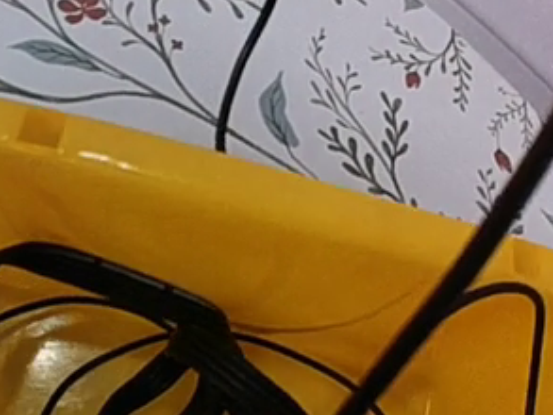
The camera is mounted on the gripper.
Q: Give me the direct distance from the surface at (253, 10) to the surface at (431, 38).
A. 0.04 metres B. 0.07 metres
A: B. 0.07 metres
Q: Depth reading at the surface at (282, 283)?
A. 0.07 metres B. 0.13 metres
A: B. 0.13 metres
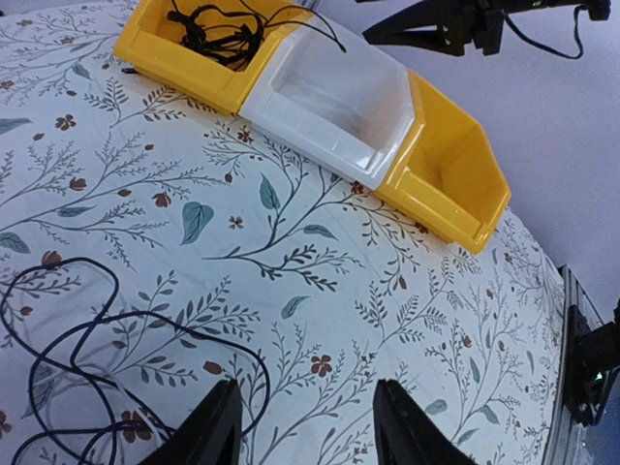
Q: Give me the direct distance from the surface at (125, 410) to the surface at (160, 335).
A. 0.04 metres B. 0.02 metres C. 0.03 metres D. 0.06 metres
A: A. 0.04 metres
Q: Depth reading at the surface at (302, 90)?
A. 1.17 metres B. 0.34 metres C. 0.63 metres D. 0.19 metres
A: B. 0.34 metres
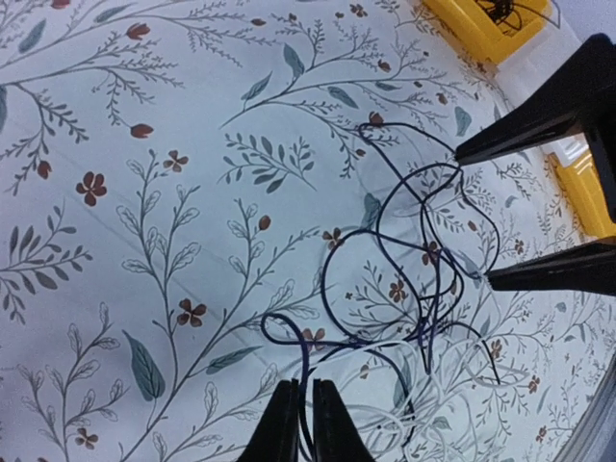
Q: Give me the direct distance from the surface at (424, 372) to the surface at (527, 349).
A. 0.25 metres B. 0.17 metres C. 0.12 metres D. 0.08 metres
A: C. 0.12 metres
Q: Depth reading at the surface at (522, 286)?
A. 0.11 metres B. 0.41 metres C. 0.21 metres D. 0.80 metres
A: A. 0.11 metres
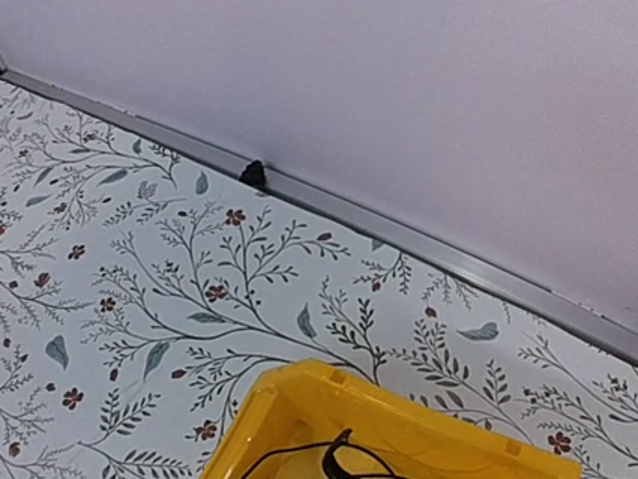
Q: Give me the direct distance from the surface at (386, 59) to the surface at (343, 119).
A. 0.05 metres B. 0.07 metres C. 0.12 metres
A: B. 0.07 metres
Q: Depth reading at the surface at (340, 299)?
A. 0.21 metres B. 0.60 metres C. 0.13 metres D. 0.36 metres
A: D. 0.36 metres
